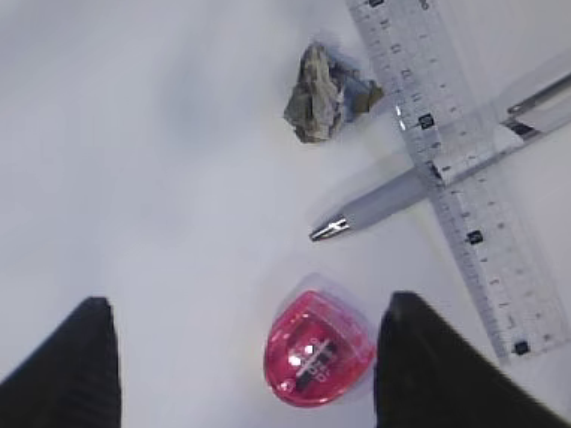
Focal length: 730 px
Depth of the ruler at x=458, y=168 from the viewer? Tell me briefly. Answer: About 28.3 centimetres.
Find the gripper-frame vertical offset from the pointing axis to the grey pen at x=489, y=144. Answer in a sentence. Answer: The TCP, moving up or down in the gripper frame to center on the grey pen at x=489, y=144, needs to go 3.7 centimetres down.
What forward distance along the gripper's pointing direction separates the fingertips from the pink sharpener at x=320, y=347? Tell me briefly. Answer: Something like 12.9 centimetres.
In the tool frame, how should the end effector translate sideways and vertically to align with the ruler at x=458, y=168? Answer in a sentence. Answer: The alignment correction needed for the ruler at x=458, y=168 in the tool frame is 8.5 centimetres to the right and 4.6 centimetres down.
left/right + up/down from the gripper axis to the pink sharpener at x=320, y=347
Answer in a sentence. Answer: Adjust 3.2 centimetres to the right and 11.0 centimetres down.
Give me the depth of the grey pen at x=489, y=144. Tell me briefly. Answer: Close to 28.2 centimetres.
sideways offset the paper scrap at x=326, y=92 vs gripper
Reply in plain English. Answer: 3.5 centimetres to the right to line up with the paper scrap at x=326, y=92.
